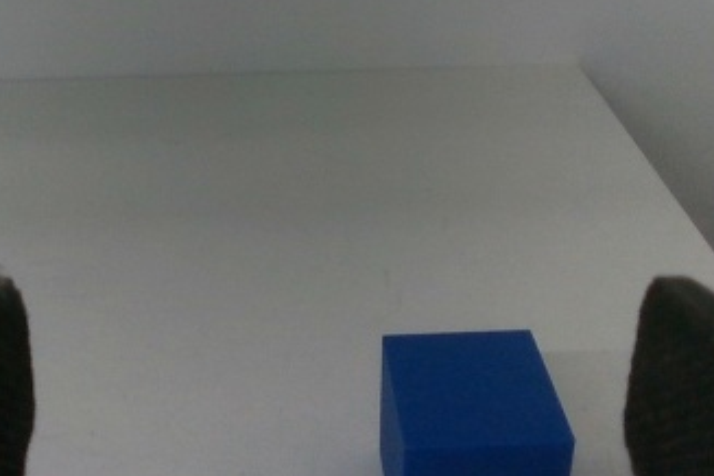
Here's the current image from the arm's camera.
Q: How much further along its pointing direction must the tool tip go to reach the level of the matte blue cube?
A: 147 mm.
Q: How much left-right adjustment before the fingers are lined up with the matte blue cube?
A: 54 mm to the right.
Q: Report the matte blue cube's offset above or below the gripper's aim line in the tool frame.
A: 127 mm down.
